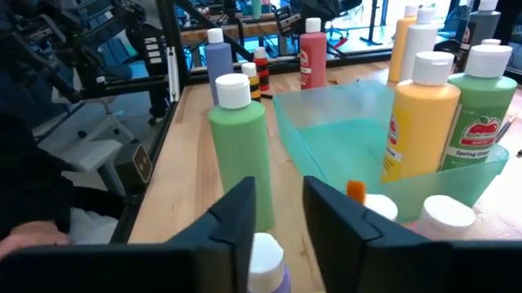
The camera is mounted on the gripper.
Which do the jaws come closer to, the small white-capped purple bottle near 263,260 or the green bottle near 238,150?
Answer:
The small white-capped purple bottle is nearer.
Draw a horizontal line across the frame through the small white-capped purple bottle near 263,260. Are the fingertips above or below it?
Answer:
In the frame, the fingertips are above the small white-capped purple bottle near 263,260.
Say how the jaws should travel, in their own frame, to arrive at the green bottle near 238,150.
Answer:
You'd move 2.9 cm to the left, 3.0 cm down and 11.4 cm forward.
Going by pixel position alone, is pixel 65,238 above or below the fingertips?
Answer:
In the photo, pixel 65,238 is below the fingertips.
